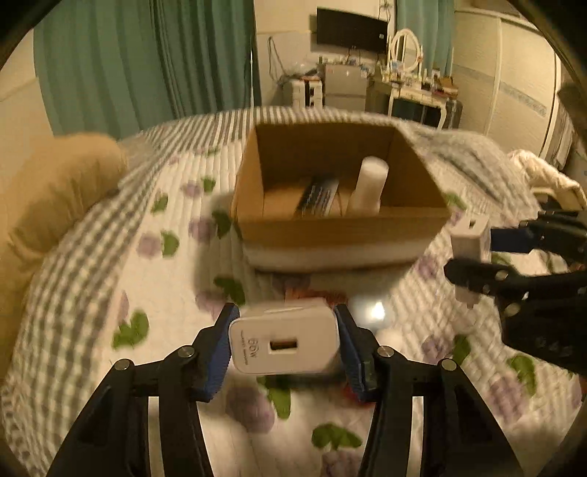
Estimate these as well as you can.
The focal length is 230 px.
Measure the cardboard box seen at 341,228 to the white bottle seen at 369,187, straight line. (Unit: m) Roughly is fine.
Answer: 0.08 m
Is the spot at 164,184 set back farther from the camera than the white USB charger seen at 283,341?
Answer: yep
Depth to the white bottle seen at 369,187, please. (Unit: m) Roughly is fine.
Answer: 0.24 m
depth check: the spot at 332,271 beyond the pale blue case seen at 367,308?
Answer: yep
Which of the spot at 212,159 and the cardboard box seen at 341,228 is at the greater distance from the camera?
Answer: the spot at 212,159
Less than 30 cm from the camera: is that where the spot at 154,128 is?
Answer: nope
